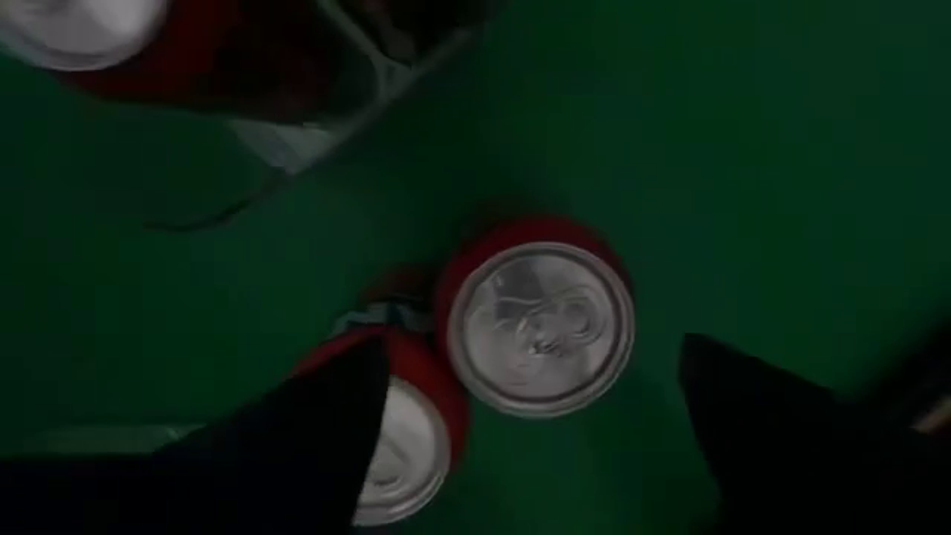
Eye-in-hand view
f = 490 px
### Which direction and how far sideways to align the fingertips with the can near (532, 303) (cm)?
right by 0.5 cm

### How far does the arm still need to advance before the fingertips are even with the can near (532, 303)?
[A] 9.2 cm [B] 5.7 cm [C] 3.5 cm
C

